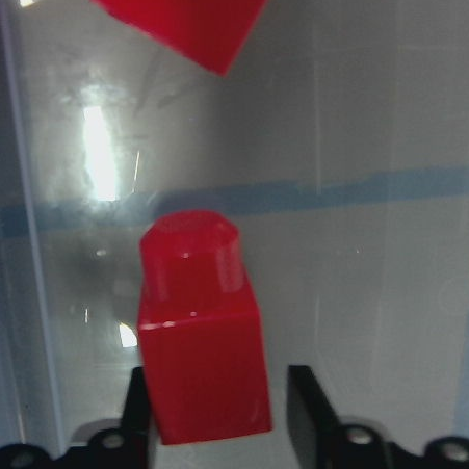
1. Looking at the red block at (200, 326), how wide is it, in meters? Round it.
About 0.03 meters
2. From end to end, how long is the red block at (200, 326), in meters? Round it.
About 0.06 meters
